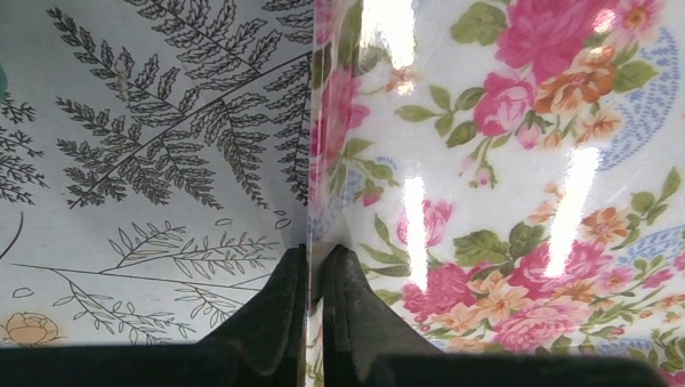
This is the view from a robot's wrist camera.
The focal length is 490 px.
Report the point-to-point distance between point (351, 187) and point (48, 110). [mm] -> 77
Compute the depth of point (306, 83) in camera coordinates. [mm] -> 116
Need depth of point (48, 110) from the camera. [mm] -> 113
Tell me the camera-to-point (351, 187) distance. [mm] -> 135
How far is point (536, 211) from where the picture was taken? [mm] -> 146
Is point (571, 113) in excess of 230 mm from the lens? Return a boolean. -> false
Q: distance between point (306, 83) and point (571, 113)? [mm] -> 67
